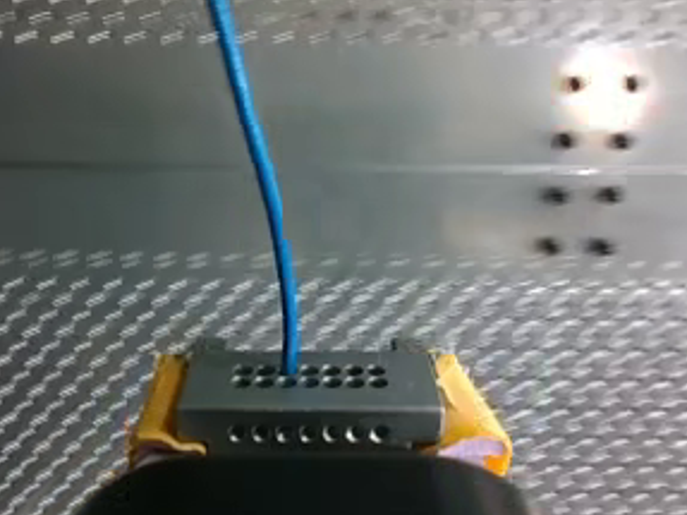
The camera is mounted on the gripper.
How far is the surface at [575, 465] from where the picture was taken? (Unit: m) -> 0.473 m.
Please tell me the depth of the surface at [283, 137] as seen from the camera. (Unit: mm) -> 407 mm.
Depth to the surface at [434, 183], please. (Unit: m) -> 0.418 m.
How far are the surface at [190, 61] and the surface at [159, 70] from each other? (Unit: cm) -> 1.8 cm.
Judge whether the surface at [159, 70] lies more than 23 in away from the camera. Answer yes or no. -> No.
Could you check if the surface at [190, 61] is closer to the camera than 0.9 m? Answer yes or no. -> Yes.
